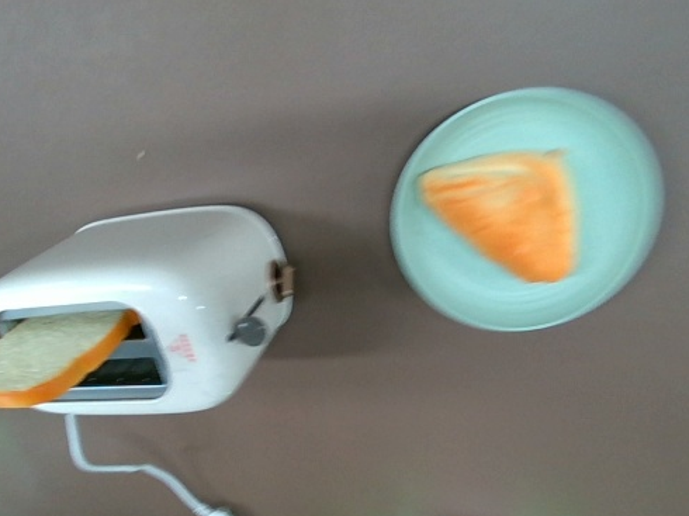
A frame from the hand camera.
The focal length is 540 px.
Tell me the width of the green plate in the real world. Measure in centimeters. 21.4 cm.
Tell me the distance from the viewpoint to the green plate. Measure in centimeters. 41.6 cm.
